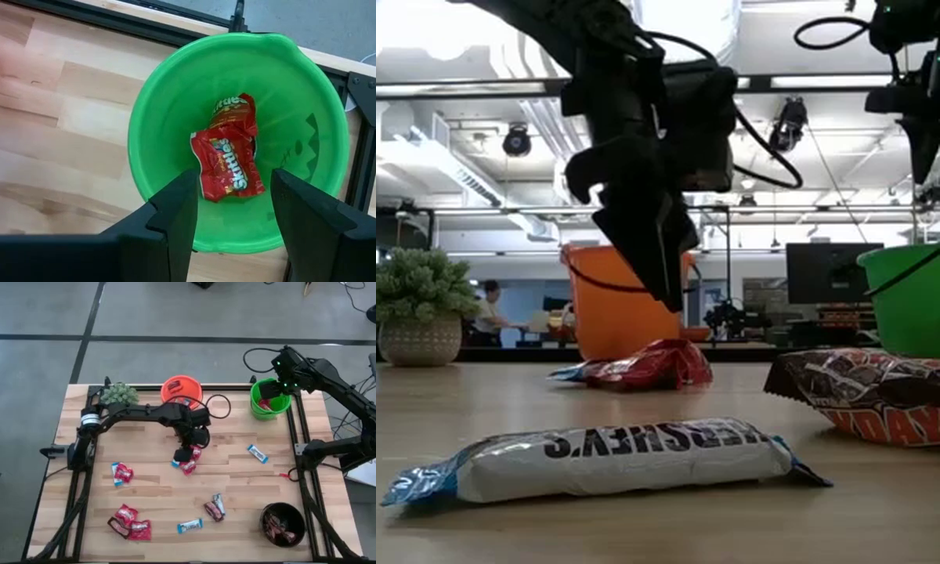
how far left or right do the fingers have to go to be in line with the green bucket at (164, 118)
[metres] Left by 0.058 m.
